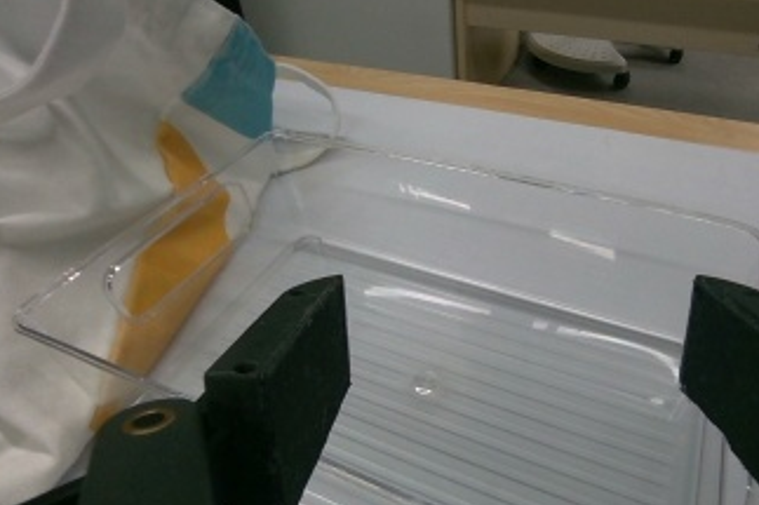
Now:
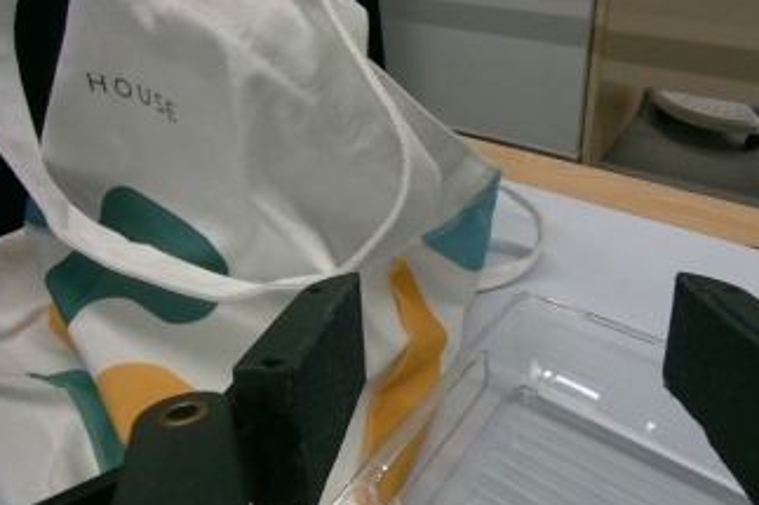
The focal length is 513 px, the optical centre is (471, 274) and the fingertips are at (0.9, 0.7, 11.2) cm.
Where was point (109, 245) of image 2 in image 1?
out of view
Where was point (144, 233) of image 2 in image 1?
out of view
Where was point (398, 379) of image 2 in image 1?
[174, 230]
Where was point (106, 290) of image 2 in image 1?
out of view
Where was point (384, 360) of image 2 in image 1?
[138, 198]
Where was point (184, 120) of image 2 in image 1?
out of view
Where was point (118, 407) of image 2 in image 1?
out of view
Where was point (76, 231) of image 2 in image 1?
out of view
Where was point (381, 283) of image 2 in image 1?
[145, 142]
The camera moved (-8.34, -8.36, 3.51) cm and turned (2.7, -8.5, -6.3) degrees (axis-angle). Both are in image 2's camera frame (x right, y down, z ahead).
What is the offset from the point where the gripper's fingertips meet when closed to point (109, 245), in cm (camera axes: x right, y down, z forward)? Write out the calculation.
In image 1: out of view, so can't triangulate
Estimated depth ≈ 22.4 cm
Right of the camera ≈ -16.0 cm
Down from the camera ≈ -1.3 cm
From the fingertips = (right, down, depth) − fingertips = (-16.0, -1.3, 22.4) − (0.9, 0.7, 11.2) = (-16.9, -2.0, 11.2) cm
Between the fingers? no
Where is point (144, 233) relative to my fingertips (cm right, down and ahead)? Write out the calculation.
In image 1: out of view, so can't triangulate
Estimated depth ≈ 25.7 cm
Right of the camera = (x − centre x) × depth / focal length = (144 − 471) × 25.7 / 513 = -16.4 cm
Down from the camera = (y − centre y) × depth / focal length = (233 − 274) × 25.7 / 513 = -2.1 cm
From the fingertips = (right, down, depth) − fingertips = (-16.4, -2.1, 25.7) − (0.9, 0.7, 11.2) = (-17.3, -2.8, 14.5) cm
Between the fingers? no
